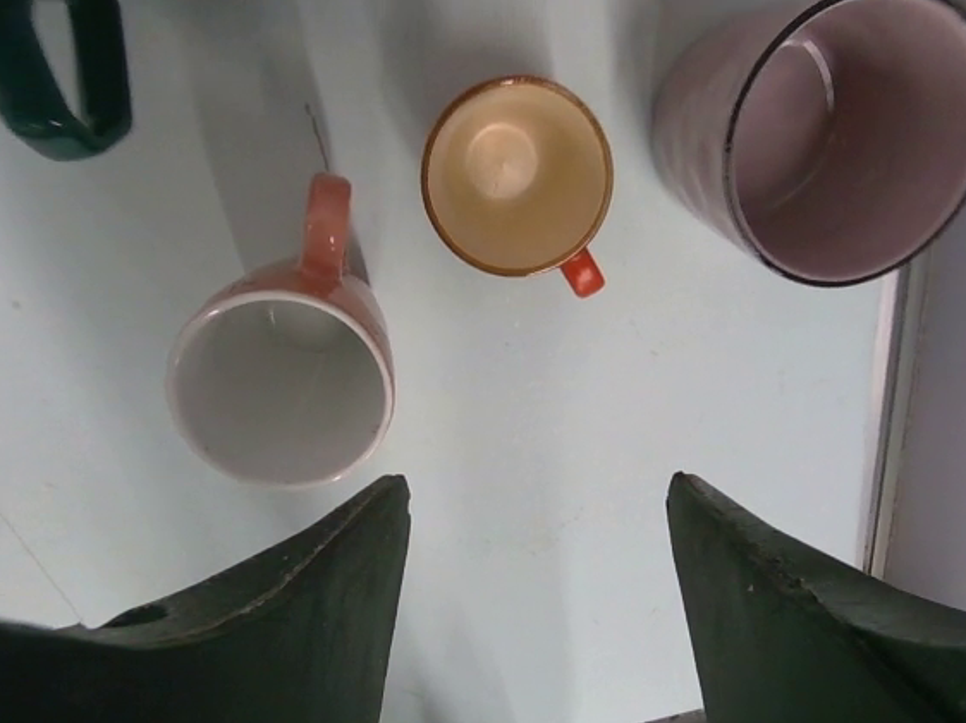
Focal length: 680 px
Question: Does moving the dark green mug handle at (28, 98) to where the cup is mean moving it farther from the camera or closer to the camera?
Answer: farther

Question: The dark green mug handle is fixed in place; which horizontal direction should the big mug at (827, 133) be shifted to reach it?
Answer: left

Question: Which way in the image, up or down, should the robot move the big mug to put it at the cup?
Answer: down

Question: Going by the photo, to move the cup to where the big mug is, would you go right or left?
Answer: right

